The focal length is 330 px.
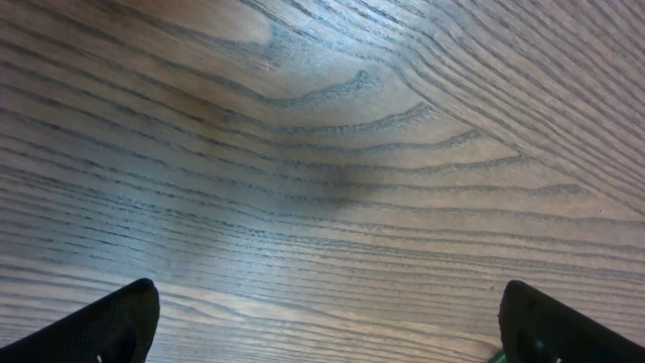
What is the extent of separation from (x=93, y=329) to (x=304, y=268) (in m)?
0.11

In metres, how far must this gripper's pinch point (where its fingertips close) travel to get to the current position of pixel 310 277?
0.08

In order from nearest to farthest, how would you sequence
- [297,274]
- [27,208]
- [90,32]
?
[90,32], [27,208], [297,274]

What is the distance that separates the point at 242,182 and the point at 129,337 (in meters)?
0.07

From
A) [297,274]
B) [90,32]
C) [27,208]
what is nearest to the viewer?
[90,32]

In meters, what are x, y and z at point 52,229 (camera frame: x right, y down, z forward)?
(-0.107, 0.019, 0.127)

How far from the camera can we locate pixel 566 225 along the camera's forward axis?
19.7 centimetres

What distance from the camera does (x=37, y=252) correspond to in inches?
5.14

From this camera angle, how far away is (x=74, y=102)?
10.9 centimetres

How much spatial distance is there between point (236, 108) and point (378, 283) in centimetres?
12.2

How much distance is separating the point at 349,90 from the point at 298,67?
2.2cm

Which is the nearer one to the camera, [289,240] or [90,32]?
[90,32]

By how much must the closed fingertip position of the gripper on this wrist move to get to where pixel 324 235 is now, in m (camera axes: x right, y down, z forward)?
(0.001, -0.008, 0.064)

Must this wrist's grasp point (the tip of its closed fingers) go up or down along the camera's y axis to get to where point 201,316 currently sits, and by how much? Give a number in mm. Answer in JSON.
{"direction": "down", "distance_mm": 34}

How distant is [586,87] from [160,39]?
0.18 metres

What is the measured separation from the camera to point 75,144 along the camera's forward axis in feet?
0.38

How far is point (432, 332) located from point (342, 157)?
149 millimetres

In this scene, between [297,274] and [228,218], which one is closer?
[228,218]

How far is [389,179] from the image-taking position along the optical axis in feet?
0.50

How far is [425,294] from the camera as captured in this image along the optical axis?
19.7 centimetres

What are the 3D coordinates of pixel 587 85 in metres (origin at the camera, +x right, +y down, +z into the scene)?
(0.123, -0.045, 0.152)

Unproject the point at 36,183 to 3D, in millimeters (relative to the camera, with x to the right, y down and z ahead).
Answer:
(-105, 0, 118)

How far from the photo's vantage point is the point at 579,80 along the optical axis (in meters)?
0.15

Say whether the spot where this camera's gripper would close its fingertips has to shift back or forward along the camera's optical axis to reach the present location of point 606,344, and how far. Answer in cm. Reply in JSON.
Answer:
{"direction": "back", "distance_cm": 3.4}

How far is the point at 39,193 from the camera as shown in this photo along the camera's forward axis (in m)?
0.12

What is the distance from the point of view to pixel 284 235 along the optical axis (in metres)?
0.15

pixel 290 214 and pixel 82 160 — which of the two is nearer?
pixel 82 160
